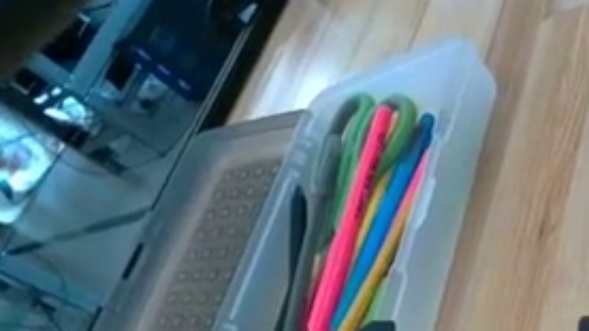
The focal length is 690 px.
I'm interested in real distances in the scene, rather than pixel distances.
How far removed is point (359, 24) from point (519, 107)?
244mm

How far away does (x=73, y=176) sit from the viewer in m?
3.71

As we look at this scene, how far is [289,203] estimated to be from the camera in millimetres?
414

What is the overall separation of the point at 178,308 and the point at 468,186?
234mm

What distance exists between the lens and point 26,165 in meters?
3.65

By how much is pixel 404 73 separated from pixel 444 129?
0.07 m

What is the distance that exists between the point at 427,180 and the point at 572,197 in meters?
0.06

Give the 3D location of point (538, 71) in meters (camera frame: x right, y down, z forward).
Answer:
(0.128, -0.050, 0.353)

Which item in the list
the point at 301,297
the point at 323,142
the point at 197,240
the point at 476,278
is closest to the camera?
the point at 476,278

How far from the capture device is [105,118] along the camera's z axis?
364.1cm

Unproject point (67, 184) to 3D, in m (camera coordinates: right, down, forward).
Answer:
(-1.093, 0.107, 3.681)

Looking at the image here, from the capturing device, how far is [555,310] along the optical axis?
0.26 metres

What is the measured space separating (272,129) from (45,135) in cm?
340.7

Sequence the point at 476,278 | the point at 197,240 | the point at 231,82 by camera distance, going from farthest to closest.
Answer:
the point at 231,82 → the point at 197,240 → the point at 476,278

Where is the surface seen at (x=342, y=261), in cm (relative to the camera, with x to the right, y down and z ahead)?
(2.5, 4.8, 34.9)

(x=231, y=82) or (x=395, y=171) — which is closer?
(x=395, y=171)

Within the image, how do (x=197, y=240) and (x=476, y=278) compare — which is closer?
(x=476, y=278)

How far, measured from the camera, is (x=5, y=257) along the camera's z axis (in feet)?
10.95

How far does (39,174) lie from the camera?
366.5 centimetres

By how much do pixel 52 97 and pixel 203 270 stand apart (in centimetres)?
336.9

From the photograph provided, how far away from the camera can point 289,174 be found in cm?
42.3

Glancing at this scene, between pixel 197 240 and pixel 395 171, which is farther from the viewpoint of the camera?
pixel 197 240

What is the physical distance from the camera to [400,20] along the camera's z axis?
0.52 m
